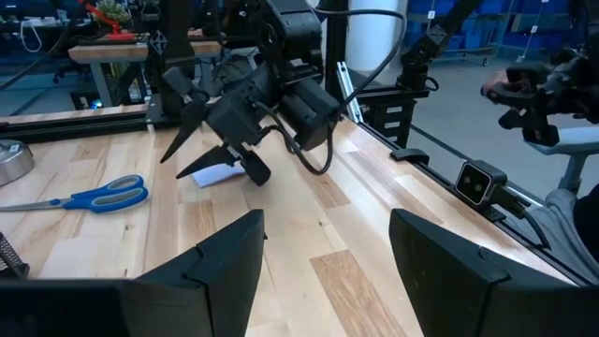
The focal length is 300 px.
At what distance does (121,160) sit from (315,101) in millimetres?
363

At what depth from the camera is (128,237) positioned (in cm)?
35.0

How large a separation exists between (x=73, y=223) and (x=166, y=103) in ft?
1.082

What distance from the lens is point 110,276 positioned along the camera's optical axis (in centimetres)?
30.0

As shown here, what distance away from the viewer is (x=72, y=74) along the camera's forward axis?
3712 millimetres

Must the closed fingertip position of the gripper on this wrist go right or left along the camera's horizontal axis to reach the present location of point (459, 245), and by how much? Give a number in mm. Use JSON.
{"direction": "right", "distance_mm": 29}

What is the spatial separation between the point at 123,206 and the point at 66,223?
6.4 centimetres

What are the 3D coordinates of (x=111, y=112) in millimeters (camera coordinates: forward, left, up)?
(684, 432, 134)

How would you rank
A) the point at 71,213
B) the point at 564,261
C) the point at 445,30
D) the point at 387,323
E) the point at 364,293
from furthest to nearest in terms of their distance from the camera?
the point at 445,30 > the point at 71,213 > the point at 564,261 > the point at 364,293 > the point at 387,323

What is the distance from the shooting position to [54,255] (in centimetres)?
32.5

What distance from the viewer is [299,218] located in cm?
38.1

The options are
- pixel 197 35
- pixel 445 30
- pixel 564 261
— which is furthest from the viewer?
pixel 197 35

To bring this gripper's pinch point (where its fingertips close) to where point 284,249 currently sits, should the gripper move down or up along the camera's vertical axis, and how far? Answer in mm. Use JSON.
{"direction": "down", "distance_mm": 67}

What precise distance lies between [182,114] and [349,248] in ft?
0.846

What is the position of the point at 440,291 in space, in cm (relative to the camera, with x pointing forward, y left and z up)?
(7.4, -3.4, -3.0)

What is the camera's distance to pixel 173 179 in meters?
0.460

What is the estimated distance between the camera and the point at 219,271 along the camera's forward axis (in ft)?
0.213

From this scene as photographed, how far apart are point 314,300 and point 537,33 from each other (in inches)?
244.73

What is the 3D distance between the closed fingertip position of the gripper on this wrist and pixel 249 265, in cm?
3.5

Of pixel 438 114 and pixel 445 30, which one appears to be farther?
pixel 438 114

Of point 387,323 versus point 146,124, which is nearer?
point 387,323

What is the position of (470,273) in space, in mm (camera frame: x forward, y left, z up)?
(63, -35, -21)

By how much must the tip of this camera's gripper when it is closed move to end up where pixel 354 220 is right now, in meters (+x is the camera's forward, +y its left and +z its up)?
(0.270, -0.056, -0.042)

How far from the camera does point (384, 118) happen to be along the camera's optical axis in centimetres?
82.7

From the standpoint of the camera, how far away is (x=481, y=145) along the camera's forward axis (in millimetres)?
2687

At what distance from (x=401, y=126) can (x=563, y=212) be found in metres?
0.539

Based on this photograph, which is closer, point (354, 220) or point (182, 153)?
point (354, 220)
